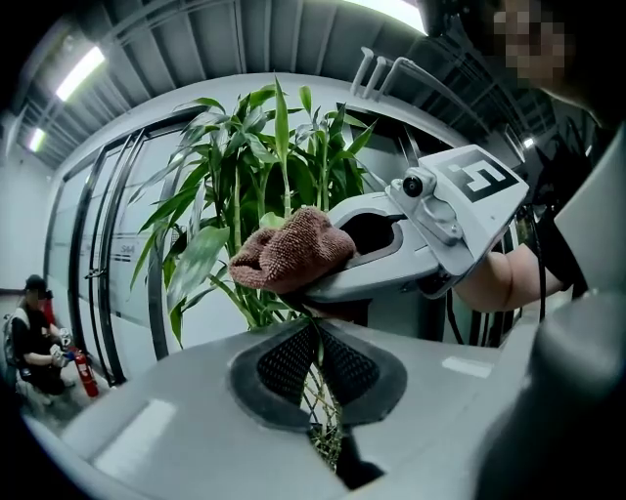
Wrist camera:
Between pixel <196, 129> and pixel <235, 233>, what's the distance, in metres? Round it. Roughly 0.25 metres.
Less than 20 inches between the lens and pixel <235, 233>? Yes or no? yes
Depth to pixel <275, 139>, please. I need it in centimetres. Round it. Estimated at 26 centimetres.
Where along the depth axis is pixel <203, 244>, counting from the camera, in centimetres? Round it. It's about 16 centimetres away.
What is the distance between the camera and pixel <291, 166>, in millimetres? 314 millimetres from the camera.
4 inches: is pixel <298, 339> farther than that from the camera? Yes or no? no
